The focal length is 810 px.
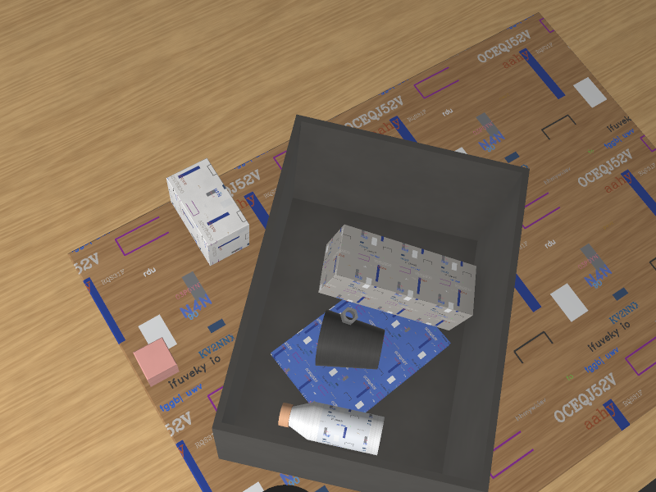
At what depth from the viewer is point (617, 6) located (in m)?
2.346

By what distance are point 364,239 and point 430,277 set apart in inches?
4.05

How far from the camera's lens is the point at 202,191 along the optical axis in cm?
112.6

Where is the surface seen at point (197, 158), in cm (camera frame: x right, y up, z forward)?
(-32.7, 21.8, 203.5)

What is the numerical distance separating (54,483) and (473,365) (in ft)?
3.509

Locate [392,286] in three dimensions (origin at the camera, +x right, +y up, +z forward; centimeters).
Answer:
(8.4, -5.3, 106.8)

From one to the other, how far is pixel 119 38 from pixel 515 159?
128.1 cm

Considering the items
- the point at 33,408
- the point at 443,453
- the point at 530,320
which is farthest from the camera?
the point at 33,408

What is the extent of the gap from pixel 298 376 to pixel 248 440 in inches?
8.78

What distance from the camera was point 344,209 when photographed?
3.986 feet

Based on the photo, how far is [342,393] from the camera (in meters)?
1.097

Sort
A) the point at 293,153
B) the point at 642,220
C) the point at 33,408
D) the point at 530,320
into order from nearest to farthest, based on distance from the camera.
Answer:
1. the point at 293,153
2. the point at 530,320
3. the point at 642,220
4. the point at 33,408

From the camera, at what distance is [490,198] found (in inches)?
43.04

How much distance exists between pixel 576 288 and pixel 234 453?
1.835 ft

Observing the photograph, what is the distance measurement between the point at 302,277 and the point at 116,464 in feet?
2.683

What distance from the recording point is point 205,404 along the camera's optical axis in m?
1.089

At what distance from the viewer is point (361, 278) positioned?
1.056 m

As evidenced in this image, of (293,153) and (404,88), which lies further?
(404,88)

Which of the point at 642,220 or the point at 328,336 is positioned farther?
the point at 642,220

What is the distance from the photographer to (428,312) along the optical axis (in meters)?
1.106

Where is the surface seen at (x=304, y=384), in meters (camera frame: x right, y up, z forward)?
(-0.031, -0.187, 1.097)

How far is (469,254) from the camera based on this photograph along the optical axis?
3.958 feet

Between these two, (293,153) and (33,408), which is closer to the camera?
(293,153)
